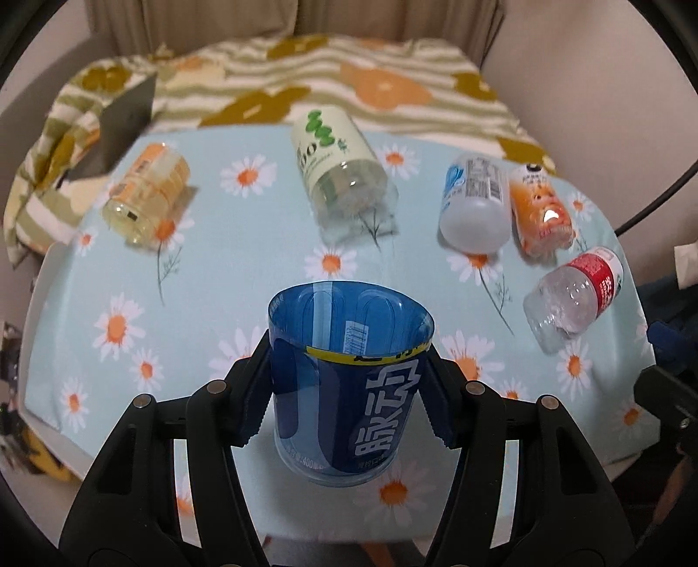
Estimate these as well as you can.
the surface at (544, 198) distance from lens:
19.5 cm.
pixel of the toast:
No toast in view.
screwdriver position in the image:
Not found.
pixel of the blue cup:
(349, 384)
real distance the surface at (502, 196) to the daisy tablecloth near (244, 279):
21.1 cm.
